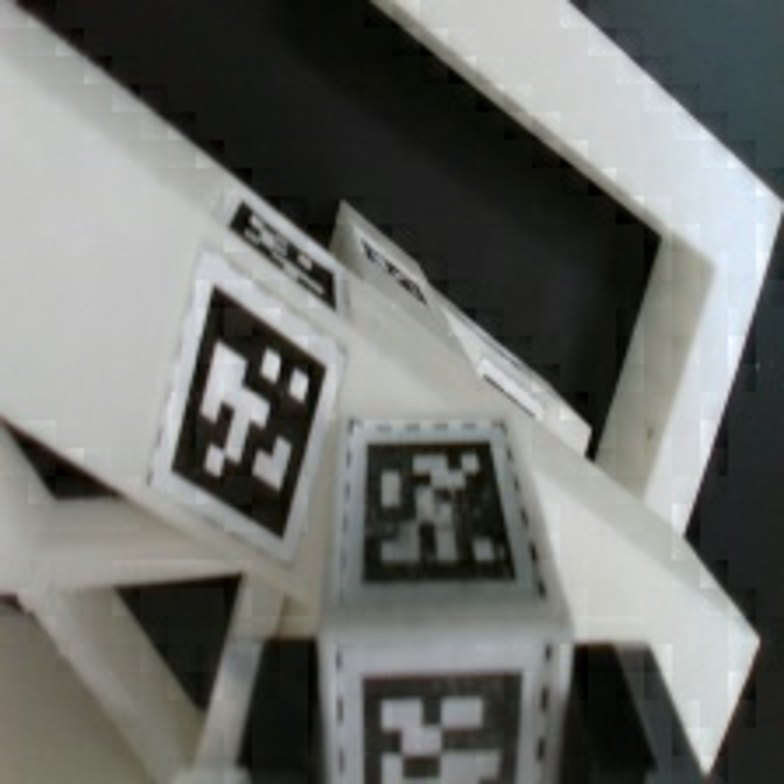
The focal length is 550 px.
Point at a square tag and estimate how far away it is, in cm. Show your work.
Location: (250, 400)
Edge pixels: (174, 389), (324, 423)
Span in the image = sqrt((324 - 174)^2 + (423 - 389)^2) = 154 px
True span ≈ 2.9 cm
Distance = focal length * true span / span in the image = 550 * 2.9 / 154 = 10.4 cm
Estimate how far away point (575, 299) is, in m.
0.206
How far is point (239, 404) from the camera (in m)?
0.109
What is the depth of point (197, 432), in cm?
10.9
